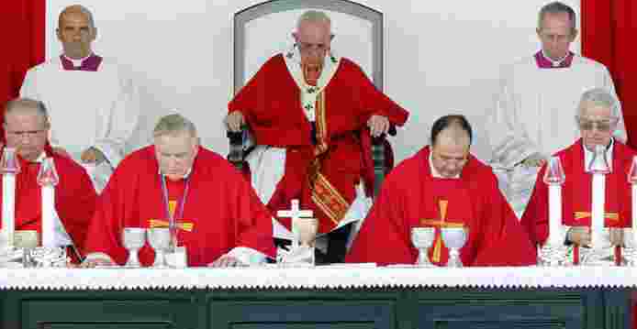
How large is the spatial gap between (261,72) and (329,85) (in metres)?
0.42

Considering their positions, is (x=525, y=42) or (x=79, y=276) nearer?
(x=79, y=276)

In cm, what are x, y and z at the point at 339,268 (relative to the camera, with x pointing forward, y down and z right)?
(1365, 41, 8)

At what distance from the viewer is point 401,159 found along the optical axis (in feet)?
69.3

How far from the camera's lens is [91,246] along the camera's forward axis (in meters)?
15.6

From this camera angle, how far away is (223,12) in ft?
69.3

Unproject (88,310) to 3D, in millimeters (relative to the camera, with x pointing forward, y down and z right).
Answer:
(13676, 571, -900)

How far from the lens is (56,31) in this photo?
20329mm

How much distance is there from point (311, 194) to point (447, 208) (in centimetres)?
230

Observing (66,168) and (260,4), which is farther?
(260,4)

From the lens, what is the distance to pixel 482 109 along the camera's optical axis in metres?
21.1

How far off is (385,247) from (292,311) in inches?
110

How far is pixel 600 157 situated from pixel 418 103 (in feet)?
23.1

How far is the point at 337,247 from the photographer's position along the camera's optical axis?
19076 millimetres

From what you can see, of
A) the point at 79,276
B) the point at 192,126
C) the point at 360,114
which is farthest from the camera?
the point at 360,114

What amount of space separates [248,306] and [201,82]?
7503 millimetres

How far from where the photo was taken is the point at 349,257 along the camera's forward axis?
1681 centimetres

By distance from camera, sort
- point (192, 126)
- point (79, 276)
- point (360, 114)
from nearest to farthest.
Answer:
point (79, 276) < point (192, 126) < point (360, 114)

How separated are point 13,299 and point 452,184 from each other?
373cm

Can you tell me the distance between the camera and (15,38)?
67.6 ft

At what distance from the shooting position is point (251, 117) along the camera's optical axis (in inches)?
757

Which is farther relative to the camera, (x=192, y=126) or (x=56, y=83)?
(x=56, y=83)

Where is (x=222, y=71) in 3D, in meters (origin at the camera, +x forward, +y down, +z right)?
(21.13, -0.57, -0.58)
